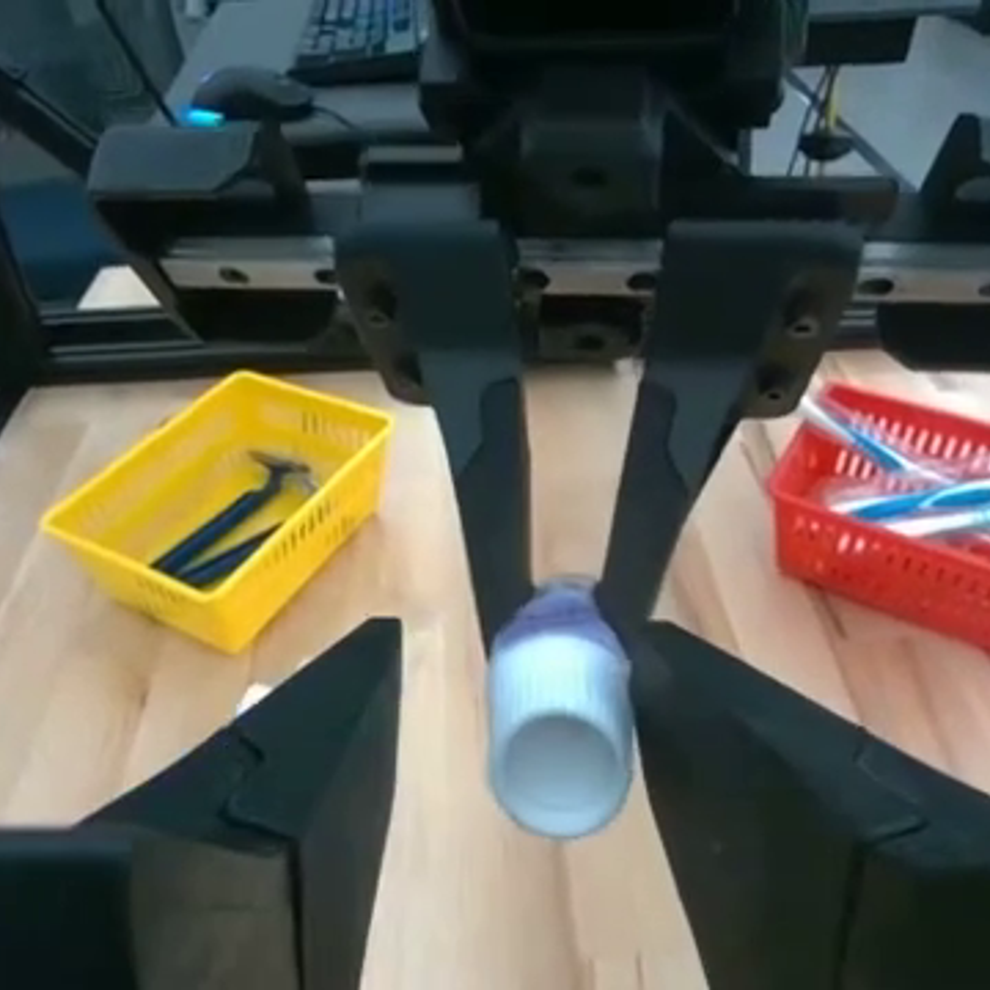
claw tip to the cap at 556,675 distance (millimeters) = 10
